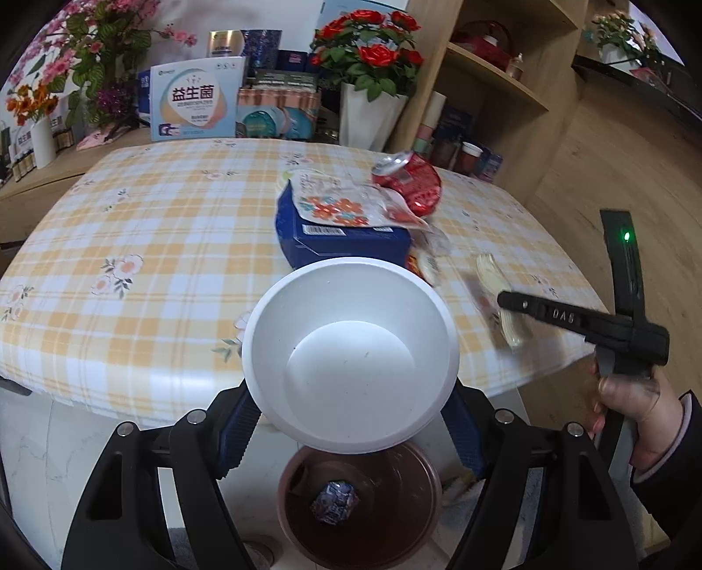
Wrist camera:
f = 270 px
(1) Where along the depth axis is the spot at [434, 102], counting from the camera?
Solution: 0.562m
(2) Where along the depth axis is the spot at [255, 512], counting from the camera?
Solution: 0.431m
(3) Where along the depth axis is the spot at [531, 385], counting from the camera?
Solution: 0.761m
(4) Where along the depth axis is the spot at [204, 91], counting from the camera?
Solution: 0.477m
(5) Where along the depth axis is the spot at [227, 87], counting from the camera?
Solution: 0.486m
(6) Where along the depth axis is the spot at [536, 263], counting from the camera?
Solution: 0.446m
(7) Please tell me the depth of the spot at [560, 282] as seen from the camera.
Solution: 0.429m
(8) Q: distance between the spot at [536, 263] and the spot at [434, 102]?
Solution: 0.484m
